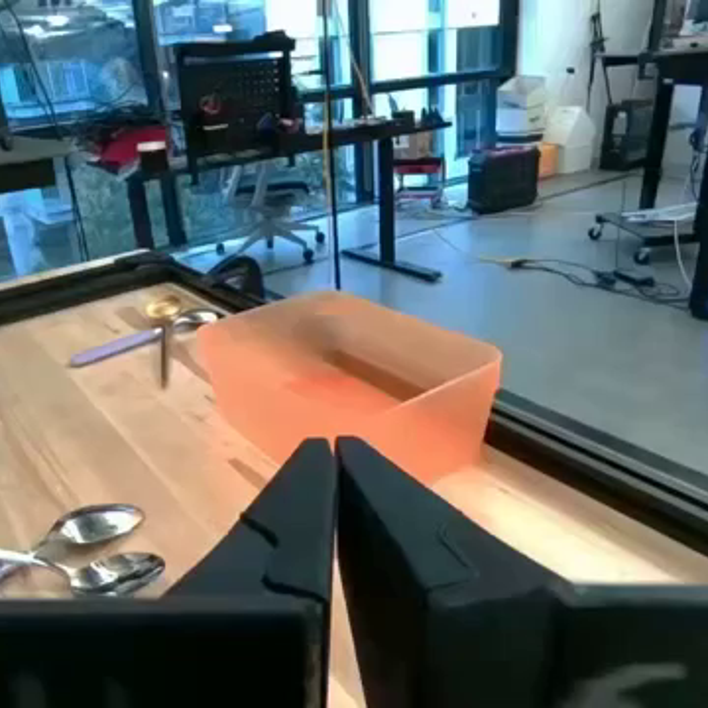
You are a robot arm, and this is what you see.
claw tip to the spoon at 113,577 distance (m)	0.260
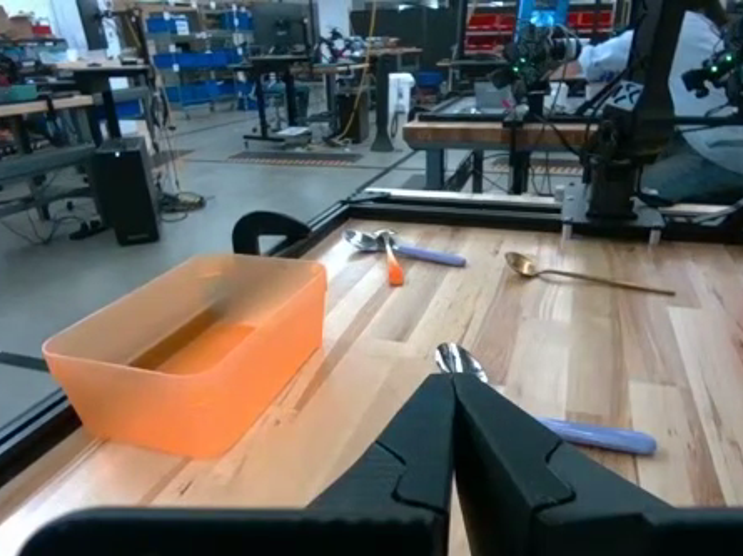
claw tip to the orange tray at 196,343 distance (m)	0.404
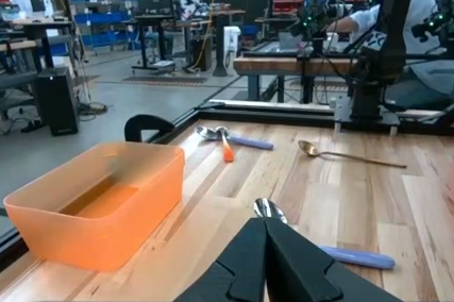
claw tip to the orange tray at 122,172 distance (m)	0.419
